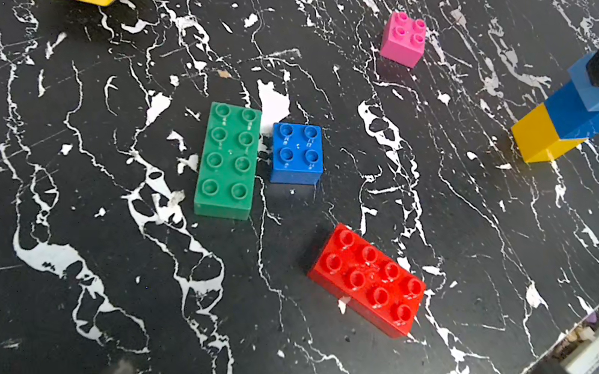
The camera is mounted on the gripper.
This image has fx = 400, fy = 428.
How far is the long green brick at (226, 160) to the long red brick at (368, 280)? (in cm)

Best guess: 10.5 cm.

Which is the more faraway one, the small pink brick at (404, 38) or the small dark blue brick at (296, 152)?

The small pink brick is the farther one.

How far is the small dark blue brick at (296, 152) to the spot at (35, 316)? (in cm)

About 15.3 cm apart.

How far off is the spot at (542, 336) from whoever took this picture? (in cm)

Around 26.3 cm.

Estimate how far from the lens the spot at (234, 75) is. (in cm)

Approximately 28.6 cm.

